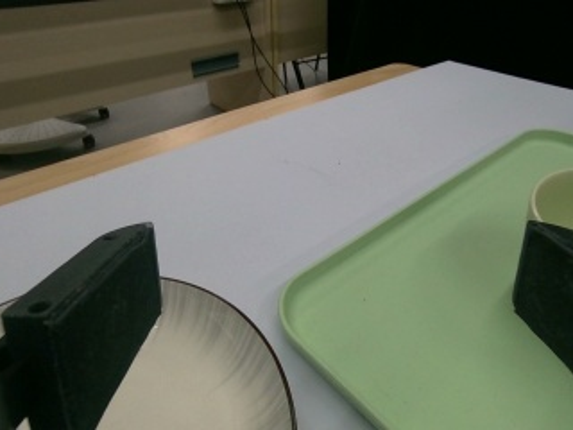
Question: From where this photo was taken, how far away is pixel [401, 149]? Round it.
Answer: I'd say 16 inches.

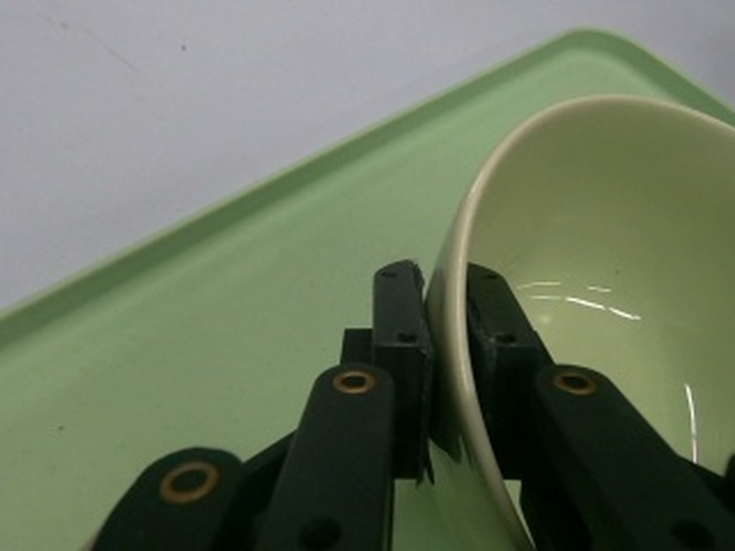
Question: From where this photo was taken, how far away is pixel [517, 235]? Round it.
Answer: I'd say 5 inches.

